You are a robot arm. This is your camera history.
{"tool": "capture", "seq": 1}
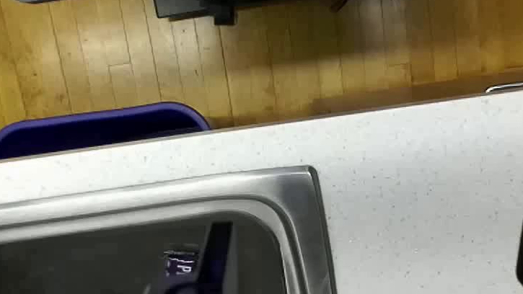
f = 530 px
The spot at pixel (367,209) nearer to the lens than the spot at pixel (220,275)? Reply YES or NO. NO.
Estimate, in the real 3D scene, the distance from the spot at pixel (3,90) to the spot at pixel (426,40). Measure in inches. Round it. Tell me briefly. Straight line: 43 inches.
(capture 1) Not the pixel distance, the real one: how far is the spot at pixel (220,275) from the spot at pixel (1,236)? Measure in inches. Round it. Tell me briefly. approx 19 inches
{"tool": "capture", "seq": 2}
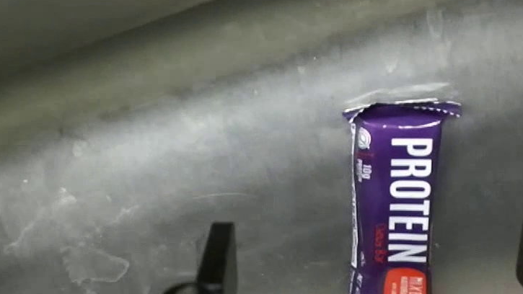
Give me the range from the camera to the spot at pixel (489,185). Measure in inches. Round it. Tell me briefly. Approximately 9 inches.
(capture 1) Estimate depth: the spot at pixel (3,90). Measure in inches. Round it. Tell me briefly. Looks like 55 inches.
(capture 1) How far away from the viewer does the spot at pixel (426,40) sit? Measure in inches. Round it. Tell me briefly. Approximately 52 inches.
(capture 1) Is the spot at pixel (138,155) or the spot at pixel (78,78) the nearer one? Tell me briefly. The spot at pixel (138,155), it seems.
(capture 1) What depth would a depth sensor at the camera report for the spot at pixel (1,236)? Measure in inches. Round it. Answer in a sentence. The camera is 21 inches from the spot at pixel (1,236).
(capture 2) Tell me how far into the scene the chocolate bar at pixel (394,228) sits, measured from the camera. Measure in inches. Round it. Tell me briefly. About 9 inches.
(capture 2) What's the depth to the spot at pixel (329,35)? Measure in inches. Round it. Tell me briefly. 9 inches or so.
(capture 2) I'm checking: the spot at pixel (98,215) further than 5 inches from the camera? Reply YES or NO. YES.
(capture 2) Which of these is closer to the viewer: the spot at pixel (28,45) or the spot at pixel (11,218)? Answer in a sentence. The spot at pixel (28,45) is closest.
